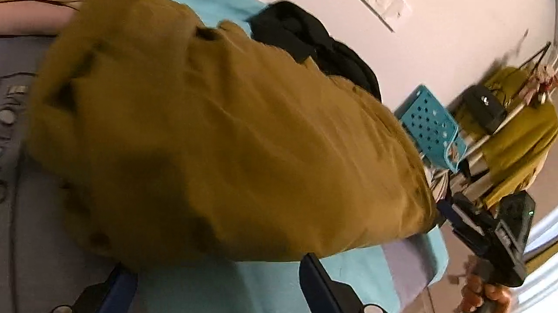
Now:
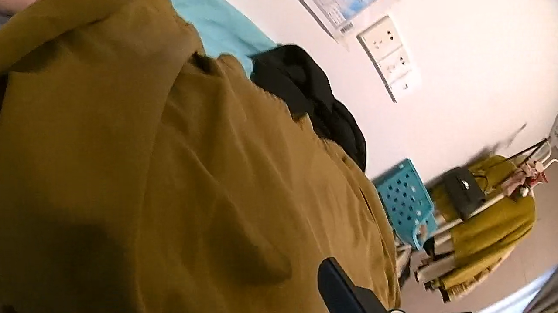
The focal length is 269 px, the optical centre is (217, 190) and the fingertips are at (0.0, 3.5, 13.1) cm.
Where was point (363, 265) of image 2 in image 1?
[392, 177]
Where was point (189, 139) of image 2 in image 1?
[210, 92]
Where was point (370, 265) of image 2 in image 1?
[399, 176]
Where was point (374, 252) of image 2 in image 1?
[400, 165]
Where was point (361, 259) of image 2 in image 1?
[389, 171]
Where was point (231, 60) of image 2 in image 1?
[230, 25]
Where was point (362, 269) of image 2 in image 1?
[392, 180]
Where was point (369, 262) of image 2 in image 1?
[397, 173]
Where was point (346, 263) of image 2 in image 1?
[375, 176]
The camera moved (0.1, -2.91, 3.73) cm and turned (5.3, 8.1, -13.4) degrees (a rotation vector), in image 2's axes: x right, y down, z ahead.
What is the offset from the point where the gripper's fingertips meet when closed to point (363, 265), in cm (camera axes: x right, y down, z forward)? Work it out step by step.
Same point in image 1: (392, 177)
Lens distortion: too large to triangulate
Depth ~ 25.4 cm
Right of the camera ~ 15.9 cm
Down from the camera ~ 8.2 cm
From the fingertips = (right, down, depth) - fingertips = (15.9, 8.2, 25.4) - (0.0, 3.5, 13.1) = (15.9, 4.7, 12.3) cm
Between the fingers? no
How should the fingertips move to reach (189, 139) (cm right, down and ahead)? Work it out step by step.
Same point in image 1: (210, 92)
Lens distortion: too large to triangulate
Depth ~ 12.5 cm
Right of the camera = (x - centre x) * depth / focal length = (189 - 217) * 12.5 / 269 = -1.3 cm
Down from the camera = (y - centre y) * depth / focal length = (139 - 190) * 12.5 / 269 = -2.4 cm
From the fingertips = (right, down, depth) - fingertips = (-1.3, -2.4, 12.5) - (0.0, 3.5, 13.1) = (-1.3, -5.9, -0.6) cm
Between the fingers? no
